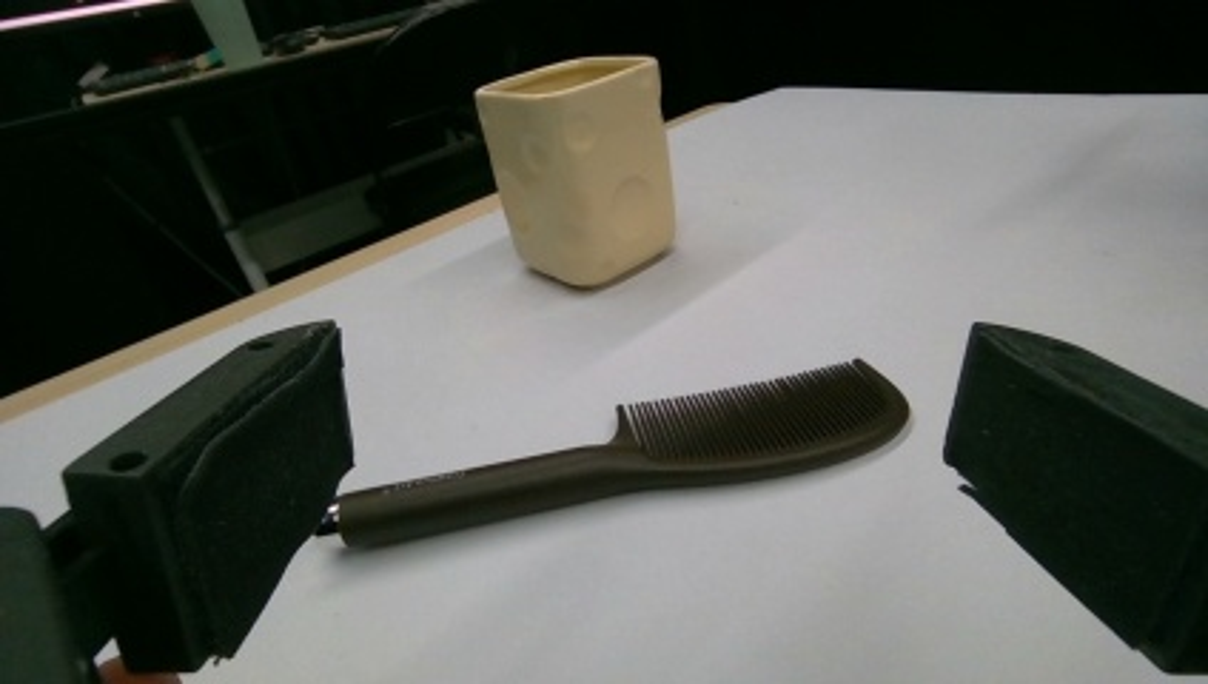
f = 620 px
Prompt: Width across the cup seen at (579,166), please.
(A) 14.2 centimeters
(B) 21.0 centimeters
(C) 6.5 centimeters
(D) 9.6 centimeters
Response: (D)

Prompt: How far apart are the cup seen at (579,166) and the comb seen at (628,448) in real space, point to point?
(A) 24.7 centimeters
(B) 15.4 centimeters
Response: (B)

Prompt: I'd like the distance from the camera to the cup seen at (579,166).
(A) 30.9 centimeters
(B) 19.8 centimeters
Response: (A)

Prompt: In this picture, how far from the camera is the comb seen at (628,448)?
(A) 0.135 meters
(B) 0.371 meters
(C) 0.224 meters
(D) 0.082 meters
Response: (C)

